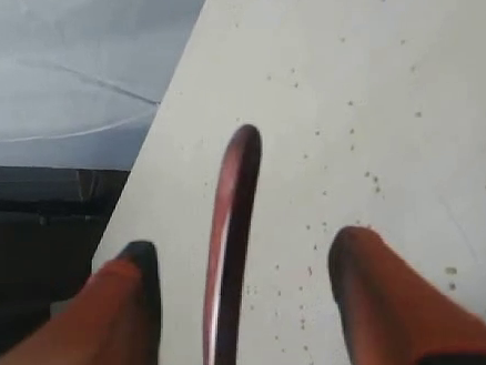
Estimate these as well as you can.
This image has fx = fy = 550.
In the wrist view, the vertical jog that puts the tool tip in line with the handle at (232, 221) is 24 mm up.
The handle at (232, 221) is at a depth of 97 mm.
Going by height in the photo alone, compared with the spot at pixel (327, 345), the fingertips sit higher.
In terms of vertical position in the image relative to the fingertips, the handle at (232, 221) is further up.
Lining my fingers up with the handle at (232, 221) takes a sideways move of 4 mm left.
